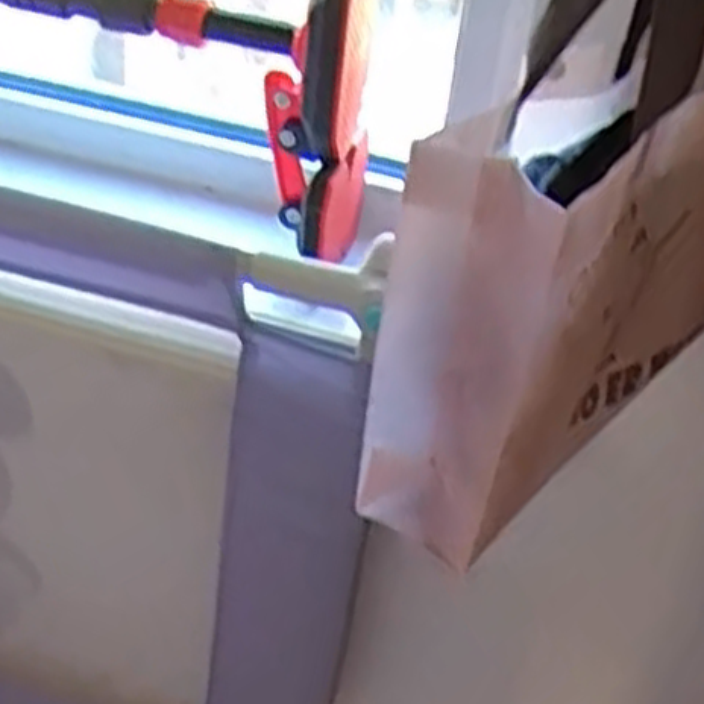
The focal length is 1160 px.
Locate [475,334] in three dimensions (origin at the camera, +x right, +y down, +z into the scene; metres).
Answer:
(0.054, -0.008, 0.505)

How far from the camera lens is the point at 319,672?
1046mm

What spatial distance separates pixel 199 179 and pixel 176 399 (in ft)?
0.671

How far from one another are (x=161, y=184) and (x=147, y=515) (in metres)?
0.289

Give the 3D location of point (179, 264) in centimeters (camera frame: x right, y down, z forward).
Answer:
(-11.7, -5.9, 78.3)

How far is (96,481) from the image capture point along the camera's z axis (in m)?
1.007

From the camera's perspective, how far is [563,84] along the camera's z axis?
56.2cm

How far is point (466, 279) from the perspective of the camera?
49.1 cm

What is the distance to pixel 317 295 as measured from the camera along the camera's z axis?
75.5 centimetres

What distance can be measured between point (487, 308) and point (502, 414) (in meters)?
0.047

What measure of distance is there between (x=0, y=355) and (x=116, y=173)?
0.198m

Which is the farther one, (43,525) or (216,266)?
(43,525)

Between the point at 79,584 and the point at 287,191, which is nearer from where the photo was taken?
the point at 287,191

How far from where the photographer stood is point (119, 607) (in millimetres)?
1088

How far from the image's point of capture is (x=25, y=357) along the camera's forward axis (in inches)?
36.21

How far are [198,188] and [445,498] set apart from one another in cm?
52.5

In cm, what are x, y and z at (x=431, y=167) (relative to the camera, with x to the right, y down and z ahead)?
(3.2, -7.3, 46.0)

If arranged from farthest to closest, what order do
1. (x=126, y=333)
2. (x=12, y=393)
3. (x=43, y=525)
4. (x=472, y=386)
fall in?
(x=43, y=525) → (x=12, y=393) → (x=126, y=333) → (x=472, y=386)

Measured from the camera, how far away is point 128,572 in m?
1.062

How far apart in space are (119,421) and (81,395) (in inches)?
1.46

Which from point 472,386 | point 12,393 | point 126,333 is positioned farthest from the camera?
point 12,393

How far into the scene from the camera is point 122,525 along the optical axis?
1.029 m

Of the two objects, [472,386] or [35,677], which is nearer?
[472,386]
